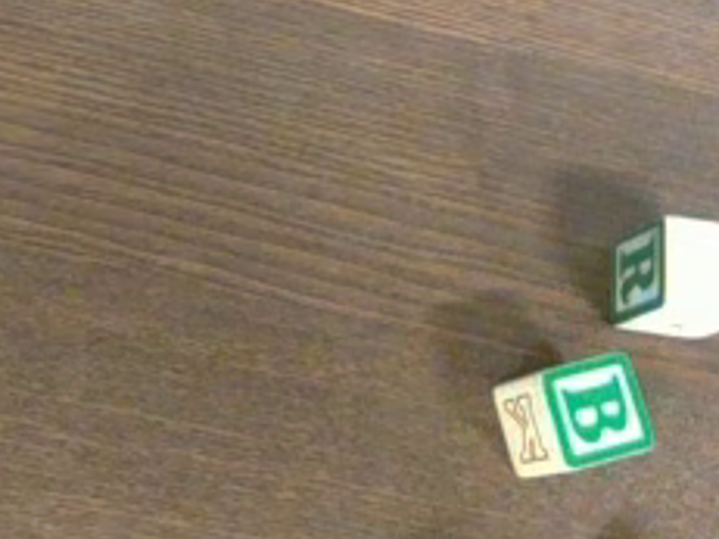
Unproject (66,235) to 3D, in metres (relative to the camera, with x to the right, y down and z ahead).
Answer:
(-0.091, -0.011, 0.307)

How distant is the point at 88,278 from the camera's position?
305mm

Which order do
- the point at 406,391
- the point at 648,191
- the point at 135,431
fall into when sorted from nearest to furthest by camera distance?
the point at 135,431 → the point at 406,391 → the point at 648,191

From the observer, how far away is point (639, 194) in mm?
373

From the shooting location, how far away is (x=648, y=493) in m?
0.343

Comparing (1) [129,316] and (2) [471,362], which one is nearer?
(1) [129,316]

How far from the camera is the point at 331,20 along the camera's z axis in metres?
0.356

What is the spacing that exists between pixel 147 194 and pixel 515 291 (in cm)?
12.5

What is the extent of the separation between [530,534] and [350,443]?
0.064 m

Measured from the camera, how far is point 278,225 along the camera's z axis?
329 millimetres

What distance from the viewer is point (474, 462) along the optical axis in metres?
0.328

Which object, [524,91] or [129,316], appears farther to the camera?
[524,91]

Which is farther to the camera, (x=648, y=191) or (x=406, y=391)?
(x=648, y=191)

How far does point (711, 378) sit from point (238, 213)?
0.167m

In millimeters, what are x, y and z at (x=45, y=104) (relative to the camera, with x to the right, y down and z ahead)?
(-100, -53, 316)

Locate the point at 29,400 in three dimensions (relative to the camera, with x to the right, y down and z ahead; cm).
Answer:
(-9.8, 3.9, 28.9)

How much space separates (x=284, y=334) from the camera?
0.320m

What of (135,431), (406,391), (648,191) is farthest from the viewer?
(648,191)

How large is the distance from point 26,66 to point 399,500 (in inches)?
7.14

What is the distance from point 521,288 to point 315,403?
81 millimetres

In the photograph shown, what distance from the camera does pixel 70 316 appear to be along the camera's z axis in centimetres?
30.0

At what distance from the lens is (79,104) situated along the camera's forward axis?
0.320m

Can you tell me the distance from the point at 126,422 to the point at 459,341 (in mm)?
111
